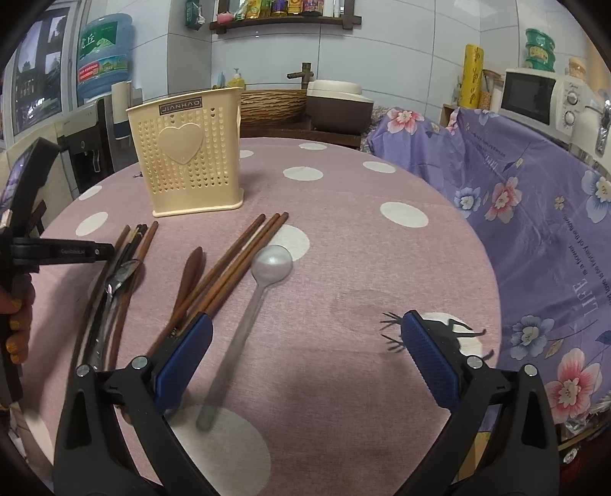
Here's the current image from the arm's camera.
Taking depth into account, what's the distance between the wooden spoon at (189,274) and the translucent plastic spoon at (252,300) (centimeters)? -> I get 6.4 centimeters.
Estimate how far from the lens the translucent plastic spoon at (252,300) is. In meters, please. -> Roughly 0.187 meters.
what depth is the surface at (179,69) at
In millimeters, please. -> Close to 724 millimeters.
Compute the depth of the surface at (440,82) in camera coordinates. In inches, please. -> Roughly 34.9 inches from the viewpoint.
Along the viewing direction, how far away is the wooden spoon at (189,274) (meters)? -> 0.192 meters, roughly.
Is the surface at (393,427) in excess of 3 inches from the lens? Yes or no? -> Yes
